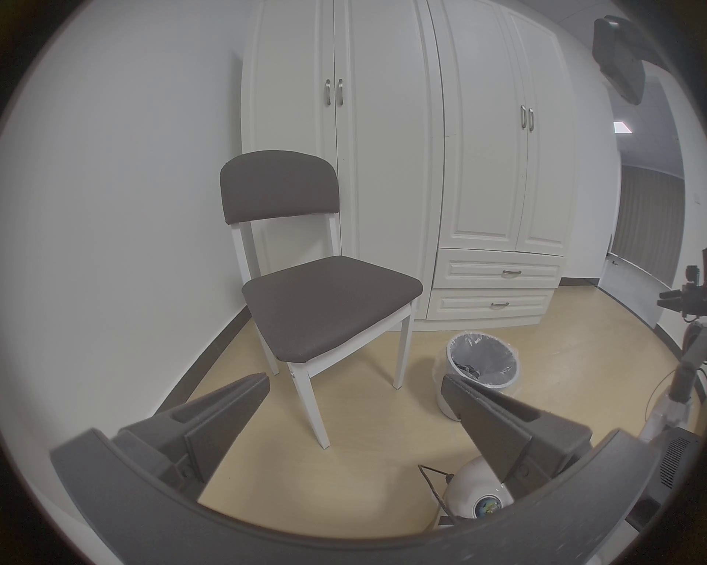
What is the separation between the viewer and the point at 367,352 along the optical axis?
2.735 ft

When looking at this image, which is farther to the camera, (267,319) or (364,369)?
(364,369)

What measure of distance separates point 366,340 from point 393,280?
175 mm

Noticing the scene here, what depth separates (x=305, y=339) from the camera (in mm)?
285

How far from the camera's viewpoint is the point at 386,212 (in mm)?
703

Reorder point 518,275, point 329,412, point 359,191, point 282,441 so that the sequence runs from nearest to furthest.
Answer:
point 282,441 → point 329,412 → point 359,191 → point 518,275

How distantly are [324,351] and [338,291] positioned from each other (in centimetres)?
17.0

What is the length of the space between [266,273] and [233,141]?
787mm

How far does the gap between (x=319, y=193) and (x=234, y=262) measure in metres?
0.665

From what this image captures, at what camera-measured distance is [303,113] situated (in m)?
0.554

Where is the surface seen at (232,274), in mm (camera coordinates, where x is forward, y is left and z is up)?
(927, 649, 46)

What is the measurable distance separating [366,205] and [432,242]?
30.8 centimetres

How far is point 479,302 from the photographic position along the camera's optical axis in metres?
0.836

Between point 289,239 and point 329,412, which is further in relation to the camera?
point 289,239

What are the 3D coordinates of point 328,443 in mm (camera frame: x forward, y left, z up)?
(452, 70, -466)

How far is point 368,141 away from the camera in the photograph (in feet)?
1.946

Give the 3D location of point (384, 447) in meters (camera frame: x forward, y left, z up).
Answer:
(0.455, -0.094, -0.490)

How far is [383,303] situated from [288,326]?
188 mm

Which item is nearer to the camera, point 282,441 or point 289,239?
point 282,441

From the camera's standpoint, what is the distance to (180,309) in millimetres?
585

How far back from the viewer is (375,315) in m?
0.358

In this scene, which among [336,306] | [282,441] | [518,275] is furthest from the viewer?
[518,275]

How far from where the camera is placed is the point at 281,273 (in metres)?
0.552
